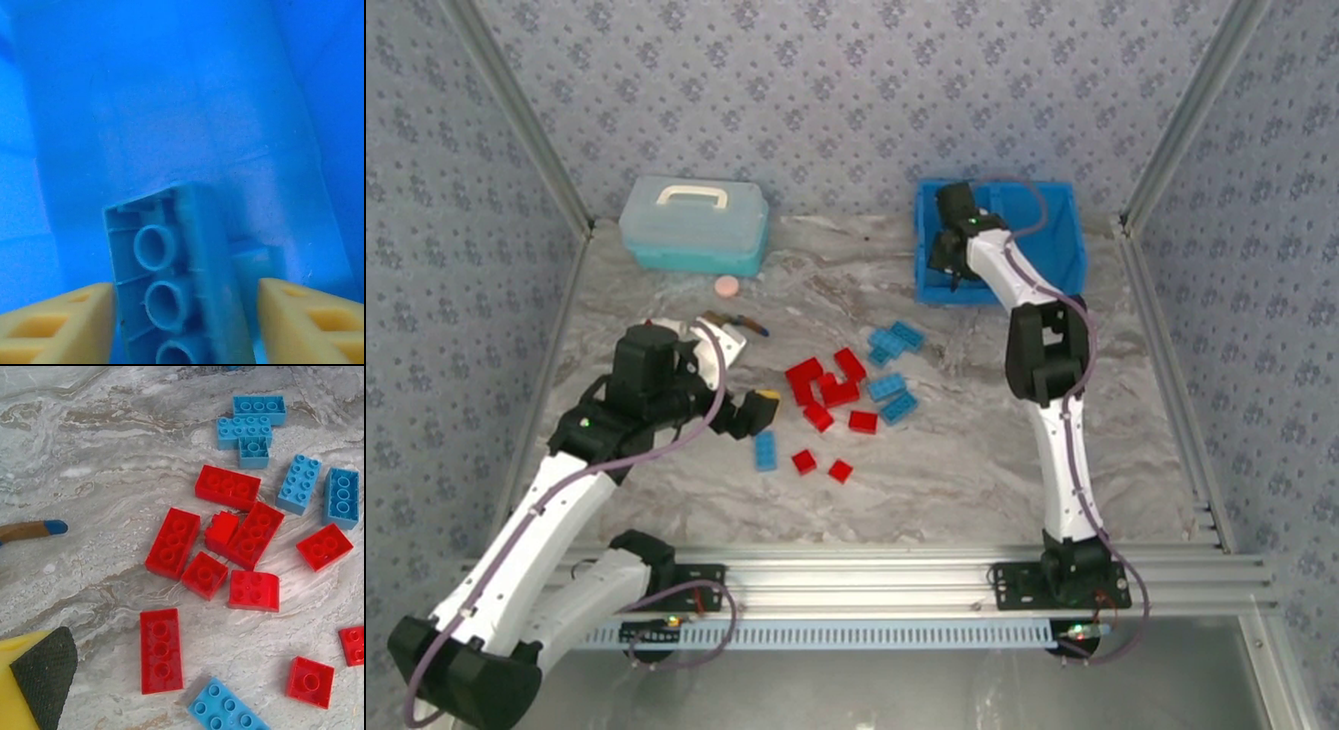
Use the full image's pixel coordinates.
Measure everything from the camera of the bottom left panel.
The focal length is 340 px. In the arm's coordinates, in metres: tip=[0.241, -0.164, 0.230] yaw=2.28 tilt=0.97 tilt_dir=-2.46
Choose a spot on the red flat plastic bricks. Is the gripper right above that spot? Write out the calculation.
Red flat plastic bricks: at (236, 532)
Spot straight below the gripper: (227, 695)
Error right in the picture ≈ 0.008 m
Error up in the picture ≈ 0.140 m
Picture right, in the arm's axes = (cos(yaw), sin(yaw)) = (cos(2.28), sin(2.28)) = (-0.651, 0.759)
Picture up, in the arm's axes = (-sin(yaw), cos(yaw)) = (-0.759, -0.651)
Move = error right × picture right + error up × picture up = 0.008 × (-0.651, 0.759) + 0.140 × (-0.759, -0.651) = (-0.111, -0.085) m
New position = tip + move = (0.241, -0.164) + (-0.111, -0.085) = (0.130, -0.249) m
Distance to move = √((-0.111)² + (-0.085)²) = 0.140 m
Lined up (within 0.02 m)? 0.140 ≥ 0.02, so no
